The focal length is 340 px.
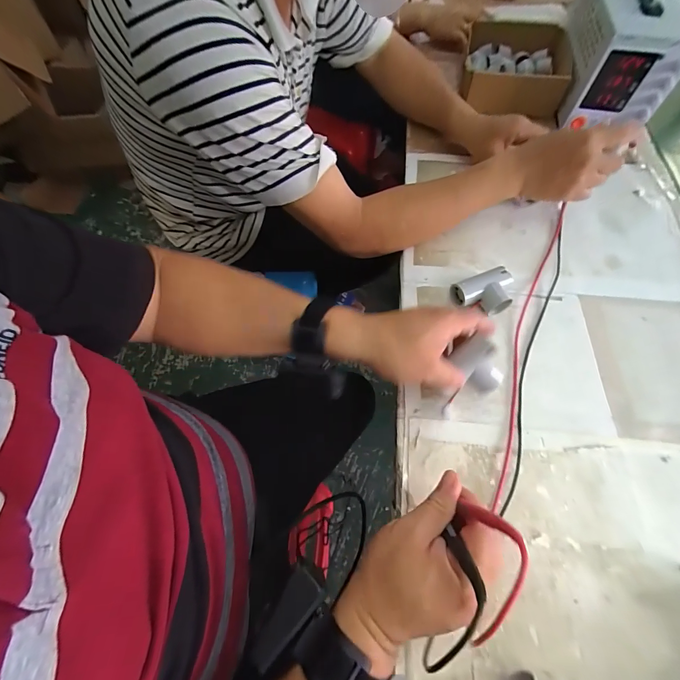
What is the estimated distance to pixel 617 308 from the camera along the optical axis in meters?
0.46

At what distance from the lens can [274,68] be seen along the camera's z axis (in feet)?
1.26

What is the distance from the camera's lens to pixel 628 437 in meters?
0.37

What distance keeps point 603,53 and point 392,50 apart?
0.33 m

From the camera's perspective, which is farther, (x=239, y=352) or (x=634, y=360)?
(x=634, y=360)

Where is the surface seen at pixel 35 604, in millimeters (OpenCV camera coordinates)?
(-144, 125, 160)

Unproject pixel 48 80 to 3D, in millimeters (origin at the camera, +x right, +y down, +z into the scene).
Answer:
(-1227, -1090, 1421)

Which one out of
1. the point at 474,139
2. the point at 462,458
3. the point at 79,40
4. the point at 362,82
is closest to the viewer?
the point at 462,458

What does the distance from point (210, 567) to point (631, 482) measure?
1.362 feet

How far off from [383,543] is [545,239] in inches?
18.63

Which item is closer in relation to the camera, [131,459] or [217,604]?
[131,459]

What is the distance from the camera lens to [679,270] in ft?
1.56

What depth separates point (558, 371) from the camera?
0.41 meters

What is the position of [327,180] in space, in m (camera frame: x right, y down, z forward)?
(-0.016, -0.204, 0.432)

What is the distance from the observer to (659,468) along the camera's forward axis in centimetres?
35.5

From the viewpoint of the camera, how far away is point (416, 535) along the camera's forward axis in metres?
0.26

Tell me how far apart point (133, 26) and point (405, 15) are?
28.31 inches

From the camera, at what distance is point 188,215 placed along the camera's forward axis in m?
0.66

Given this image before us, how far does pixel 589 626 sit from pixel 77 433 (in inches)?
17.16

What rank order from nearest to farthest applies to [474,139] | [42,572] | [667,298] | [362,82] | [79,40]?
1. [42,572]
2. [667,298]
3. [474,139]
4. [362,82]
5. [79,40]

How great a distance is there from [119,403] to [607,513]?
0.46 metres

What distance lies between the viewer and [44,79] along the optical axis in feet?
4.64
